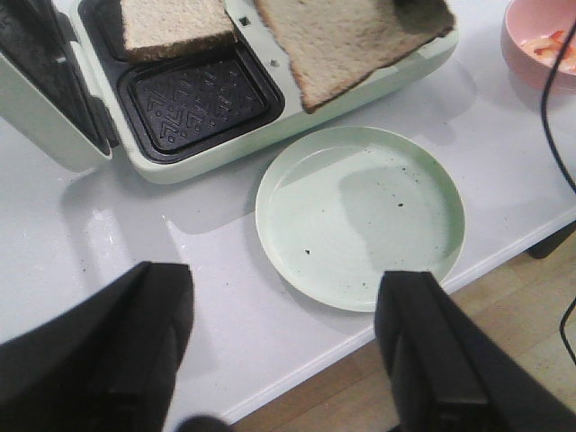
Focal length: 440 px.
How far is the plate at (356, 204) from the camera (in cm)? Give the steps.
Actual size: about 18.6 cm
Edge pixels: (267, 255), (447, 175)
Size in pixels = sqrt((447 - 267)^2 + (255 - 175)^2) = 197 px
Distance from the camera = focal length * actual size / size in pixels = 440 * 18.6 / 197 = 41.5 cm
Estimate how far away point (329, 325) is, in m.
0.37
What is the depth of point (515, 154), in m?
0.45
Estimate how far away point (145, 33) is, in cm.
42.8
